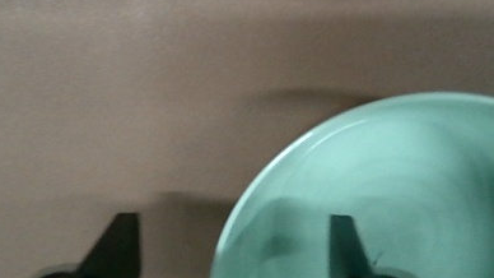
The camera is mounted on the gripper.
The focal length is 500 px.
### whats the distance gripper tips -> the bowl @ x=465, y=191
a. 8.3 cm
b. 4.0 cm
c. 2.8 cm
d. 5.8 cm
a. 8.3 cm

